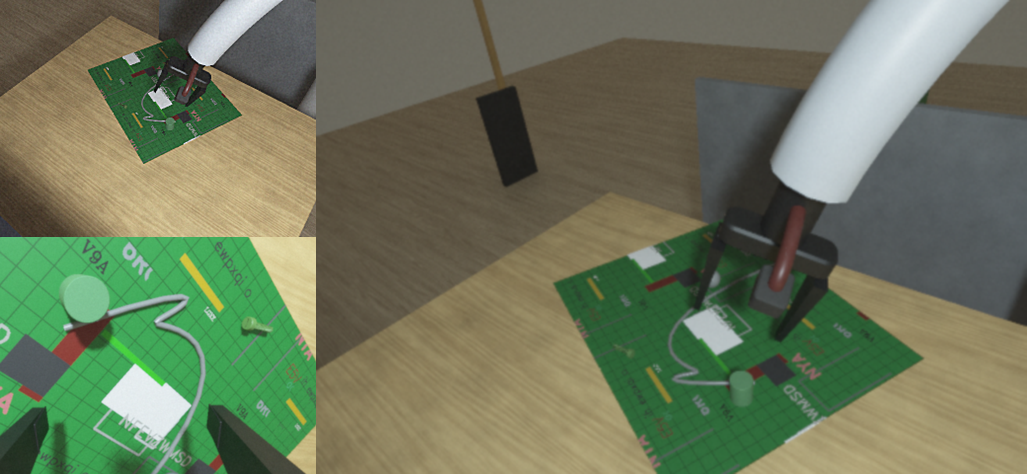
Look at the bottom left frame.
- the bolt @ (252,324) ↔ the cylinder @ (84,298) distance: 15 cm
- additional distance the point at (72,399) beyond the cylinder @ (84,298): 5 cm
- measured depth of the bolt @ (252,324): 22 cm
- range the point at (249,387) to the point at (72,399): 18 cm
